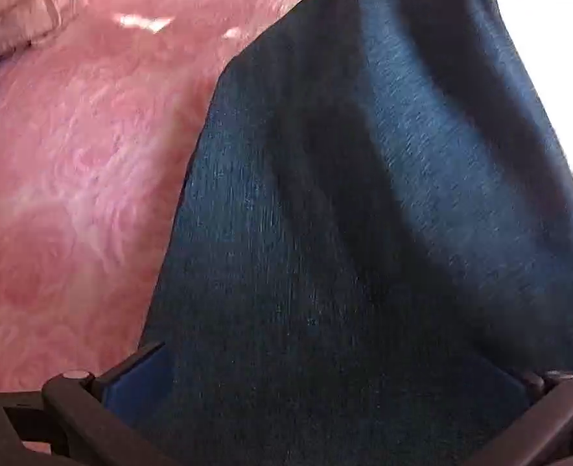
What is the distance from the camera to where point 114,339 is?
29.2 centimetres

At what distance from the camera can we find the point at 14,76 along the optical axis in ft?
1.708

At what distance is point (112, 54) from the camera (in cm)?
45.6

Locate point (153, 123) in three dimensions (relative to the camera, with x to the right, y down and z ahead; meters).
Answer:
(-0.108, -0.088, 0.374)

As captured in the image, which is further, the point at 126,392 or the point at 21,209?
the point at 21,209

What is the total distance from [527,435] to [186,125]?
1.097ft

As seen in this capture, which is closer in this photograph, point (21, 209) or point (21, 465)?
point (21, 465)

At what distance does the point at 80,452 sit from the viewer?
78mm

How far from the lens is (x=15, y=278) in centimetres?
35.6

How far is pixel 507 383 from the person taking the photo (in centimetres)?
10.4

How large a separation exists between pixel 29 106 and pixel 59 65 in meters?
0.059

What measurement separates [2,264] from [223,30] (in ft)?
0.946

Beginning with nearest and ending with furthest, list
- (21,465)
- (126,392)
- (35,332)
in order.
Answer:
(21,465) < (126,392) < (35,332)

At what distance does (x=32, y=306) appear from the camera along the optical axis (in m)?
0.335

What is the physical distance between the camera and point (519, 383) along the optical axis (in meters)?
0.098

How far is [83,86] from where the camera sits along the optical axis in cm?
44.5

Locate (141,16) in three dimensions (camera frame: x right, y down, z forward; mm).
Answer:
(-162, -236, 477)

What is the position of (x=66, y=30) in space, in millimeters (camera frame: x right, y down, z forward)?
(-282, -255, 529)

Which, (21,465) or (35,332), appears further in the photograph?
(35,332)

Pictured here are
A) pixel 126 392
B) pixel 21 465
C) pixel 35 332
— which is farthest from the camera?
pixel 35 332

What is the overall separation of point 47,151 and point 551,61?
0.428 m

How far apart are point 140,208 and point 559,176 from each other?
0.879 feet

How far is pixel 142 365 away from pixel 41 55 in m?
0.545
